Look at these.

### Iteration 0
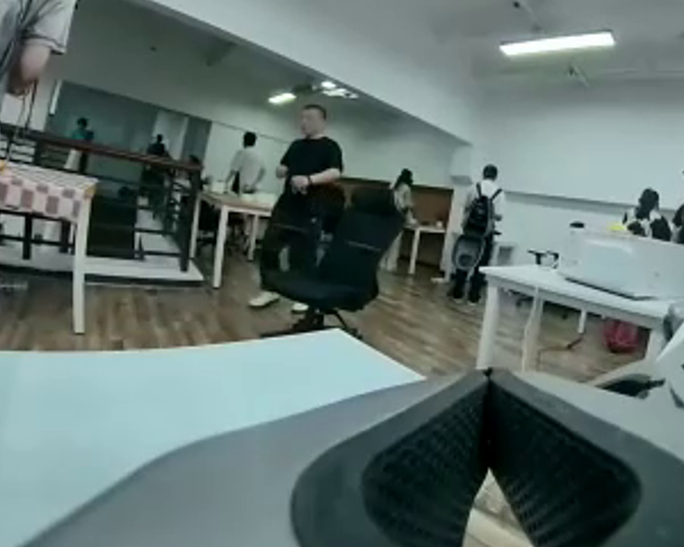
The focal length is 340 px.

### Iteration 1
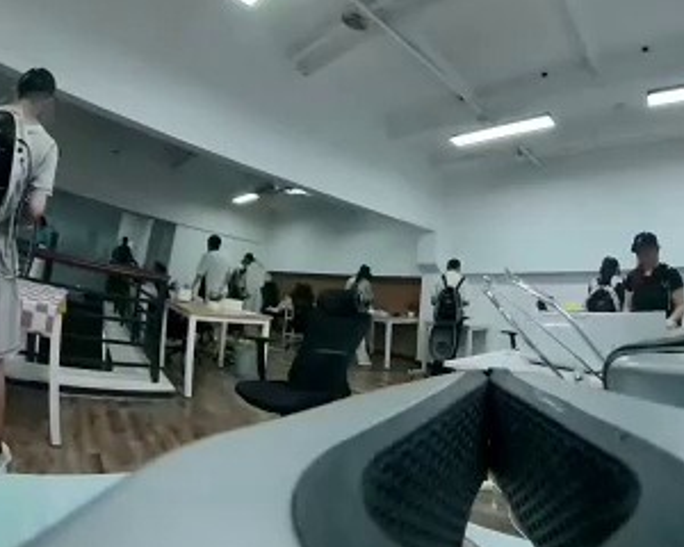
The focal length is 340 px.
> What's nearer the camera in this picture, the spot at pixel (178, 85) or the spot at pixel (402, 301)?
spot at pixel (178, 85)
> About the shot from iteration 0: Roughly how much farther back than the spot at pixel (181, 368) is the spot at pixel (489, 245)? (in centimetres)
327
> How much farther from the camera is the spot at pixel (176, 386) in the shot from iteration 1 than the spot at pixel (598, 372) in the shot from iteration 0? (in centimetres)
136
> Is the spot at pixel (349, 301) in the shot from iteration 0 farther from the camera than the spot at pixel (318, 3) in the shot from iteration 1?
no
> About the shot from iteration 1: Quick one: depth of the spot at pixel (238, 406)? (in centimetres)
309
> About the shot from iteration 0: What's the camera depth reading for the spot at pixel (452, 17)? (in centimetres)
329
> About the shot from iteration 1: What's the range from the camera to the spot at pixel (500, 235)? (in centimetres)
430
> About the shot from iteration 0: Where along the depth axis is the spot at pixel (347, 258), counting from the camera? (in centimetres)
214
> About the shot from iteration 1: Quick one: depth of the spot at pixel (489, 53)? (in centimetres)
268
